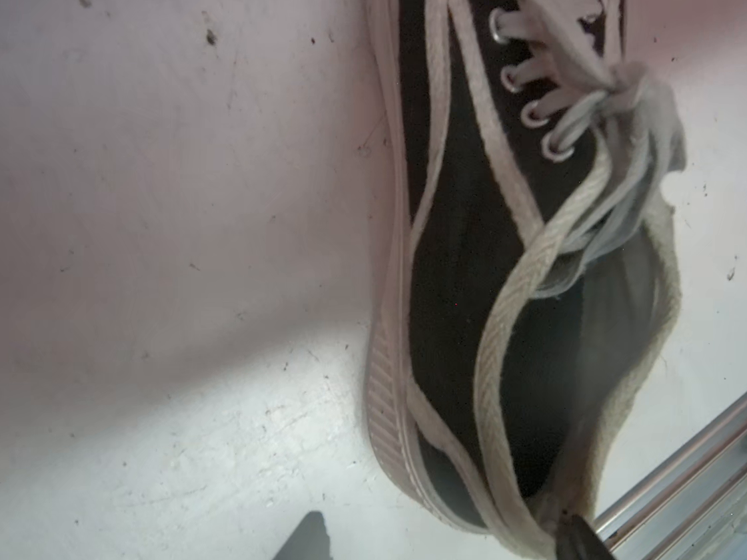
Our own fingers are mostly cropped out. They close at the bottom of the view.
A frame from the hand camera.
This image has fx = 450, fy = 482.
The gripper-frame move from the fingertips to the black canvas shoe near (531, 294) is 1 in to the right, 1 in up and 2 in forward.
